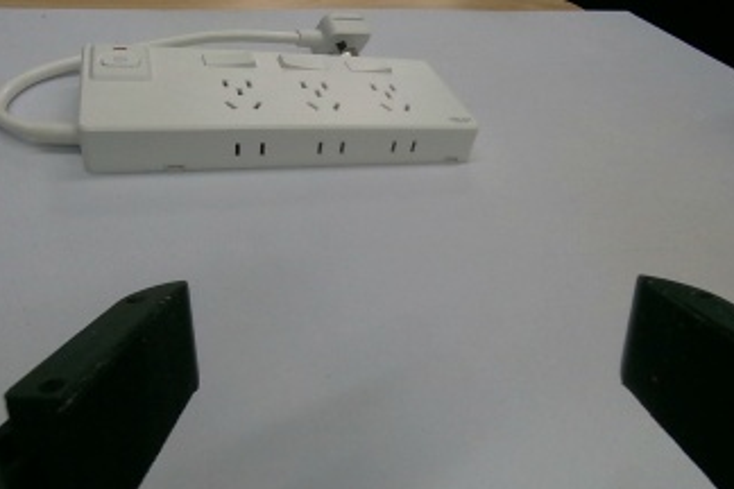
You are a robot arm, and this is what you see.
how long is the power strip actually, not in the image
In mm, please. At its longest, the power strip measures roughly 212 millimeters.
